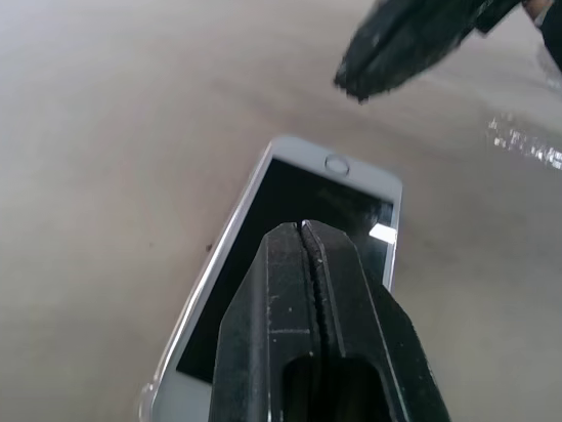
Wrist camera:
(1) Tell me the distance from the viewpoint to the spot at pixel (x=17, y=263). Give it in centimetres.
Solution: Close to 11.9cm.
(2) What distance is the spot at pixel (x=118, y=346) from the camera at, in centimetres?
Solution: 11.0cm from the camera.
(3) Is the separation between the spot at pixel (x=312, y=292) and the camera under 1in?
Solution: no
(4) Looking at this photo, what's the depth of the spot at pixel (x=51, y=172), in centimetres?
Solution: Estimated at 14.6cm.
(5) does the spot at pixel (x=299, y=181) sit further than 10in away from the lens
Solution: no
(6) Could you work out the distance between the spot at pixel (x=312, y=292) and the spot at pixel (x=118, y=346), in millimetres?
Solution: Best guess: 72mm.
